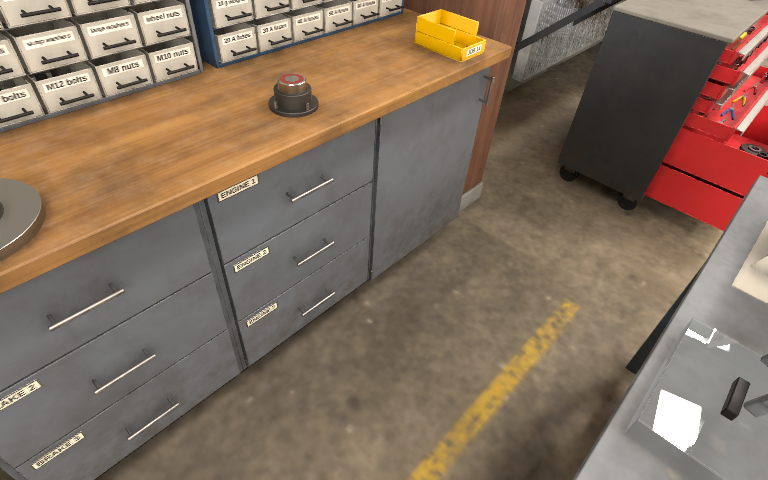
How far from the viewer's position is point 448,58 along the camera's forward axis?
1525mm

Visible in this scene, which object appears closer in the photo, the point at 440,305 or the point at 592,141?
the point at 440,305

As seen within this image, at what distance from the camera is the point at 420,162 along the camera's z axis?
5.528ft

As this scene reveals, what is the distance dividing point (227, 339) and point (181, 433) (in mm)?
377

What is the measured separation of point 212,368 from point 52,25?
0.998 meters

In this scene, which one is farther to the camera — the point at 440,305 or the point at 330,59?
the point at 440,305

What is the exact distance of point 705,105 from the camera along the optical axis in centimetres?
197.6

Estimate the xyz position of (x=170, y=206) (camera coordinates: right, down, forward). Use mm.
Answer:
(-427, -67, 935)

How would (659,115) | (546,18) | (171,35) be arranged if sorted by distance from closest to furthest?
(171,35) < (659,115) < (546,18)

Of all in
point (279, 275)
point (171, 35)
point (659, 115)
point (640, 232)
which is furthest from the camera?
point (640, 232)

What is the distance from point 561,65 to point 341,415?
345.6 cm

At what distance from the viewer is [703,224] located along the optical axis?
2427 mm

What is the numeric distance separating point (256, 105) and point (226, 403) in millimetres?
980

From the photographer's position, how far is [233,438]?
1.481 metres

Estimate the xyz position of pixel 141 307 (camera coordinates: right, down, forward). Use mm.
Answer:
(-563, 157, 1086)

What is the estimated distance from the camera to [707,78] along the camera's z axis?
1.902 meters

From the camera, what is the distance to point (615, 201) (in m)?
2.527

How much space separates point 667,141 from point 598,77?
16.82 inches

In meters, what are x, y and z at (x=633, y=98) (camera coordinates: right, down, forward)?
(1.136, -0.644, 2.131)

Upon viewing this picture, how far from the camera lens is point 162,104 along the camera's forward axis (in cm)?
119.4

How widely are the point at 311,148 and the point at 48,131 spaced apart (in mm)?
596

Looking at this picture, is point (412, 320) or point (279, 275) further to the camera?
point (412, 320)

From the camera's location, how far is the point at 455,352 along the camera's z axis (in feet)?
5.792
